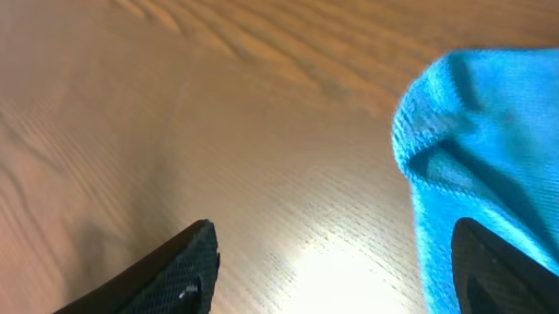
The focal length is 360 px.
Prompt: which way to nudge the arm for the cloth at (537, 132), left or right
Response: right

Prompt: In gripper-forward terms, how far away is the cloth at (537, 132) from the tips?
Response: approximately 8.7 cm

